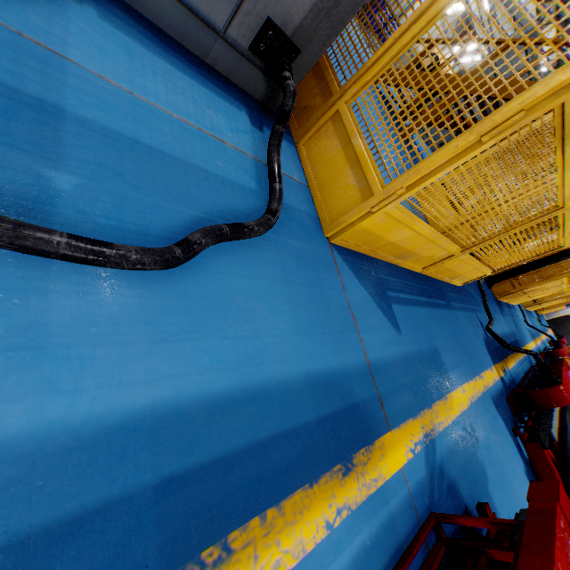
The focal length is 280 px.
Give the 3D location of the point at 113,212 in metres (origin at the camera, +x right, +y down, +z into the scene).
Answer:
(-0.66, -0.28, 1.09)

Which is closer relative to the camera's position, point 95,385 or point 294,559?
point 95,385

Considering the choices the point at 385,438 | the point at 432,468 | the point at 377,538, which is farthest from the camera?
the point at 432,468

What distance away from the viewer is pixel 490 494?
2428 millimetres

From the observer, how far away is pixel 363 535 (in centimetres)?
130

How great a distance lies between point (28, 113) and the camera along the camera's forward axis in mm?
1020

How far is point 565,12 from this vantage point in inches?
54.4

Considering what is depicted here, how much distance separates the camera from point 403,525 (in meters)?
1.52

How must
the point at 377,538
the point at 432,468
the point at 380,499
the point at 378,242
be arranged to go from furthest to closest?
the point at 378,242 → the point at 432,468 → the point at 380,499 → the point at 377,538

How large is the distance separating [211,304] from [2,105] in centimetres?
98

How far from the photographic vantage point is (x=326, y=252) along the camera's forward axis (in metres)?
2.15

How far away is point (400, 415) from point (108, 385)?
1.80 metres

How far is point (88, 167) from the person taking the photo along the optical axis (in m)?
1.09

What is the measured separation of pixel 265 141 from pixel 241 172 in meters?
0.58

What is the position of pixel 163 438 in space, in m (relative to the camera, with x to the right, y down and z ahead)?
(-0.38, 0.48, 0.90)

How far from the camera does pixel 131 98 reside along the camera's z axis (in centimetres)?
140

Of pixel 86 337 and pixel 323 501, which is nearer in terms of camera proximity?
pixel 86 337

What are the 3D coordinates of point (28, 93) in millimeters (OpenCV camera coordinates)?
(-943, -707, 1050)

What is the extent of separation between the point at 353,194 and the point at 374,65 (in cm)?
93

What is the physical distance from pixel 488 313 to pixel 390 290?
4.47 metres

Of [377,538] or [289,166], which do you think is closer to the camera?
[377,538]

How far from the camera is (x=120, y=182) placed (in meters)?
1.17

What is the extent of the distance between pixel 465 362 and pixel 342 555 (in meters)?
3.03
